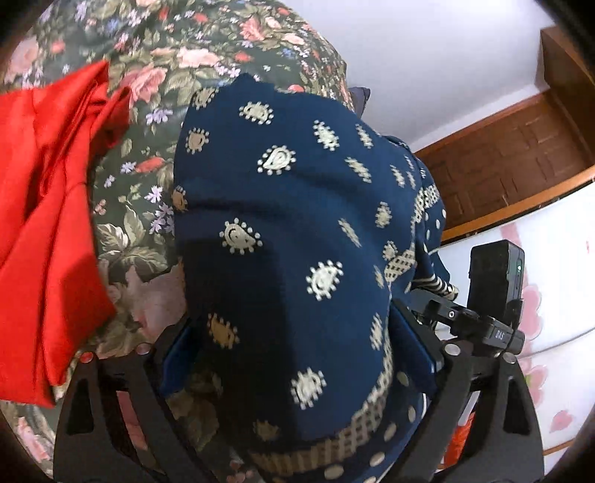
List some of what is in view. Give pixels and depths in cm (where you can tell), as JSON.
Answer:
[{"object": "red cloth", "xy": [41, 208]}, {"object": "navy patterned garment", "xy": [298, 230], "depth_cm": 7.0}]

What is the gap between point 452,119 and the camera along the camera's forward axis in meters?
1.45

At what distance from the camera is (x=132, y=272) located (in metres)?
0.10

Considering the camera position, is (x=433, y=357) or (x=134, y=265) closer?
(x=433, y=357)

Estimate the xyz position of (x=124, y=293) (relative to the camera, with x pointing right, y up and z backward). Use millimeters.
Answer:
(-92, -29, -93)

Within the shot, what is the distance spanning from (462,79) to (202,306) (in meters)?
1.94

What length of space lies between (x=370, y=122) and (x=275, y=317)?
185.1cm

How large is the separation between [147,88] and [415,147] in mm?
2188

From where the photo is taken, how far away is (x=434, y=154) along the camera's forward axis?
5.458 ft

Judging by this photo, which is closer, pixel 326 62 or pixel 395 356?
pixel 395 356

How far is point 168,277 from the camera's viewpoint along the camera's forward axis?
4.13 inches

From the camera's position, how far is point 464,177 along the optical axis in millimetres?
1433

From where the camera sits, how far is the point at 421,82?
111.2 centimetres

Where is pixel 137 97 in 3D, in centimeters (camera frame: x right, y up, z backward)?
(-15.3, 13.5, -14.4)

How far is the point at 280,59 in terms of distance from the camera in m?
0.23

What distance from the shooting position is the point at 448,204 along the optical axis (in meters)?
1.53

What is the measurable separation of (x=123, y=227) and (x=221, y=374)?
104 millimetres

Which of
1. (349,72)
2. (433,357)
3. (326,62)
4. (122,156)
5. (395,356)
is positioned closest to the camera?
(433,357)
